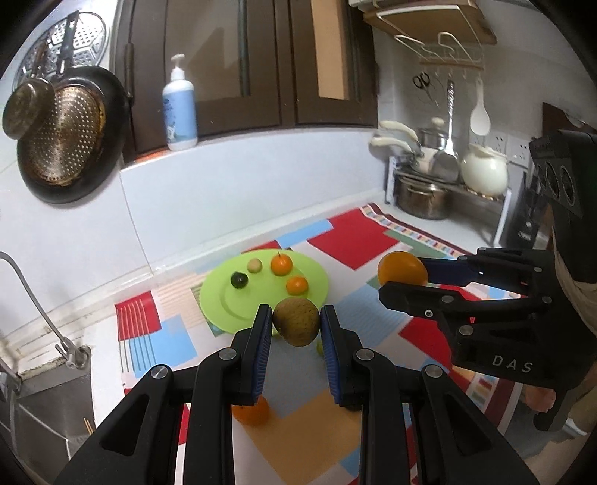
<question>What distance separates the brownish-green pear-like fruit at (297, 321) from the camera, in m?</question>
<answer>From the lens, the brownish-green pear-like fruit at (297, 321) is about 0.11m away.</answer>
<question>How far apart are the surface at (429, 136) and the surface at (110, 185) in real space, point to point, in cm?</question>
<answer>distance from the surface at (429, 136) to the surface at (110, 185) is roughly 79cm</answer>
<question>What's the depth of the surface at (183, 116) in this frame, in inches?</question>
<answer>The depth of the surface at (183, 116) is 12in.</answer>
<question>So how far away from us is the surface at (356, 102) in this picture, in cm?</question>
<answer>From where the picture was taken, the surface at (356, 102) is about 58cm away.</answer>
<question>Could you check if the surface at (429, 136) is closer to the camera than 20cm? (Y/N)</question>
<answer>N</answer>
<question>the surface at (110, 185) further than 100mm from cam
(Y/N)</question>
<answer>Y</answer>
